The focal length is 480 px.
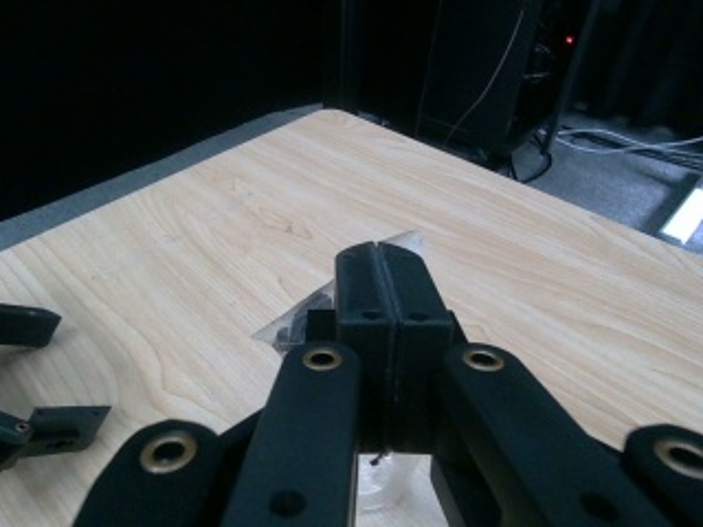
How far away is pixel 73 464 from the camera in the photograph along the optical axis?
0.24 m

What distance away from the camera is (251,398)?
0.887 ft

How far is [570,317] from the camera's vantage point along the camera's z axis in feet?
1.09

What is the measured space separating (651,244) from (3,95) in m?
0.90

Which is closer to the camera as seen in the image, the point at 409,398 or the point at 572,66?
the point at 409,398

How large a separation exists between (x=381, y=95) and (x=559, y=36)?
74.1 cm

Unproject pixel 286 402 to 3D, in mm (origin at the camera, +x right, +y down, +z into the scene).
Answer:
(-9, 19, 63)

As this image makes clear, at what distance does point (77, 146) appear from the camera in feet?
2.81

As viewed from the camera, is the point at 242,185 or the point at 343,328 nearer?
the point at 343,328

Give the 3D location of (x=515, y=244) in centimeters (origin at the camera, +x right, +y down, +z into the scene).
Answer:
(13.0, -1.5, 38.8)

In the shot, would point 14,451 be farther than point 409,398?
Yes

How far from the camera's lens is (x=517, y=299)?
341 mm

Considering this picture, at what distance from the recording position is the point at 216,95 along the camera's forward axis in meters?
1.07

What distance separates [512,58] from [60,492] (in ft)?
4.97

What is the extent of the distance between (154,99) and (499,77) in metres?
1.01

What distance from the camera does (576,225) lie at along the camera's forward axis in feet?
1.36

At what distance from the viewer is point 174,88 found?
976mm
